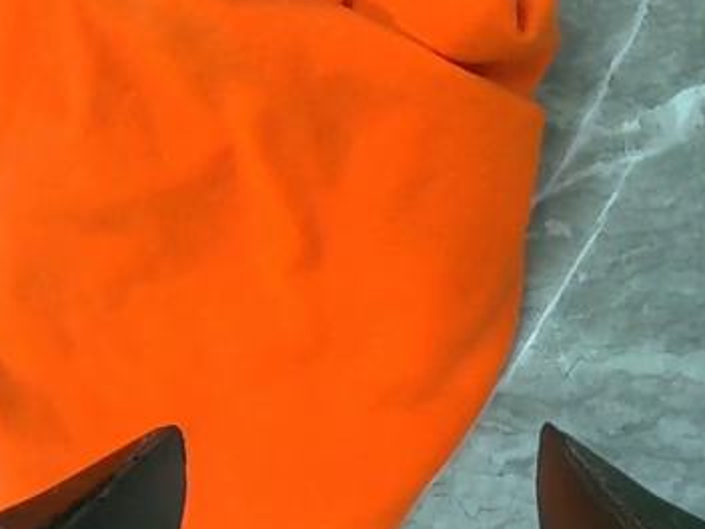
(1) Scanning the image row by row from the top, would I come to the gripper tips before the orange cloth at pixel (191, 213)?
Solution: No.
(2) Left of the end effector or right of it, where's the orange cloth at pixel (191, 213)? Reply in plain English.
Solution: From the hand's current position, the orange cloth is to the left.
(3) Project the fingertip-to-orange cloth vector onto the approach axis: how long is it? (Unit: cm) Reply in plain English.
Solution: For the fingertips to be even with the orange cloth, the arm must advance 11.5 cm.
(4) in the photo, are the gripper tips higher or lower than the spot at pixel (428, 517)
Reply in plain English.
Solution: The gripper tips are higher in the photo.
